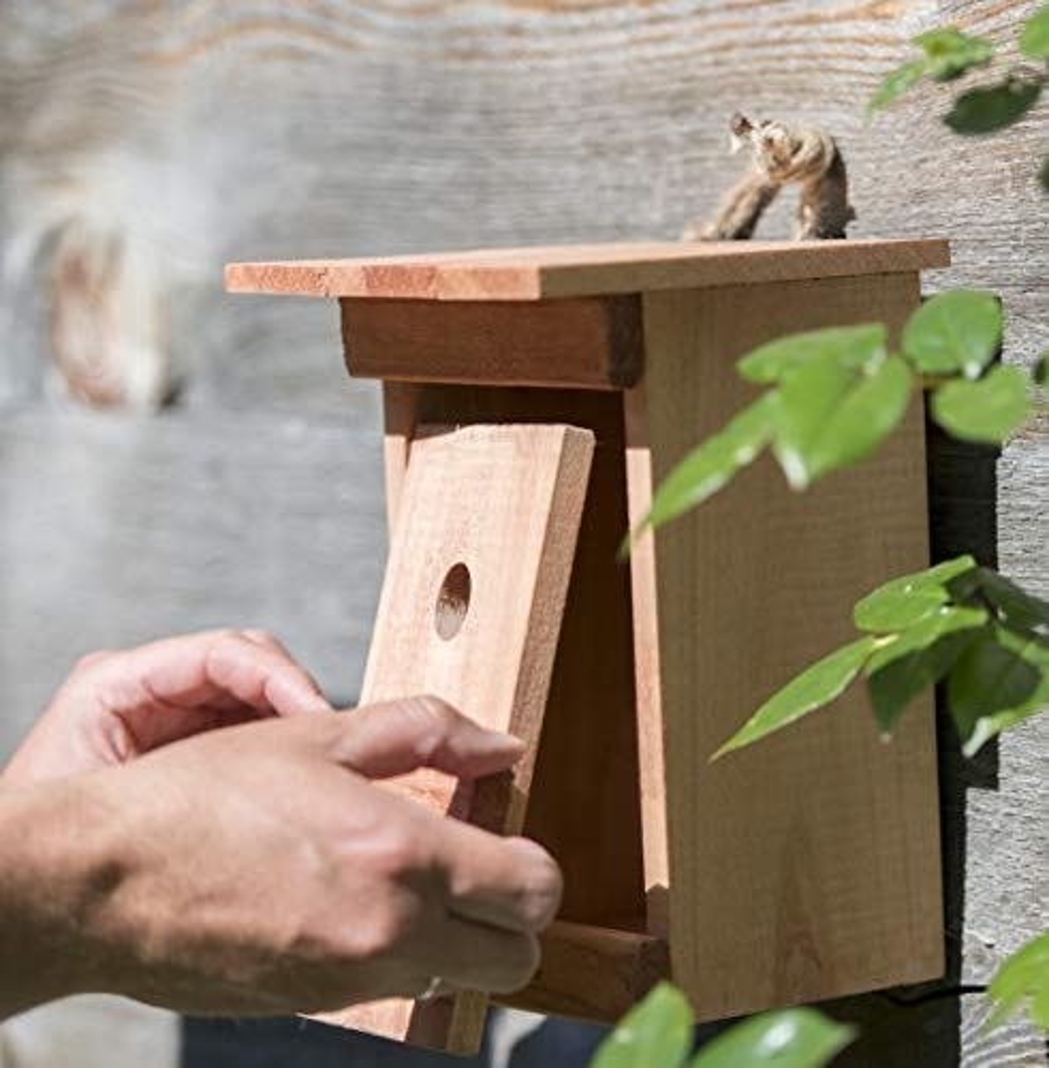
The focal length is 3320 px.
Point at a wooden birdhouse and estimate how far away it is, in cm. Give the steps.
Pixel: (650, 626)
Edge pixels: (535, 248), (765, 1004)
Size in the image = √((765 - 535)² + (1004 - 248)²) = 790 px
Physical size ≈ 20.7 cm
Distance from the camera = focal length · physical size / size in the image = 3320 · 20.7 / 790 = 87.0 cm
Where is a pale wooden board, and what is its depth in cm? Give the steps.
Pixel: (733, 635)
Edge pixels: (753, 289), (804, 1000)
Size in the image = √((804 - 753)² + (1000 - 289)²) = 713 px
Physical size ≈ 18.8 cm
Distance from the camera = focal length · physical size / size in the image = 3320 · 18.8 / 713 = 87.5 cm
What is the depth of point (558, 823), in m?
0.982
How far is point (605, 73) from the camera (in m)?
1.024
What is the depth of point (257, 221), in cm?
118.0
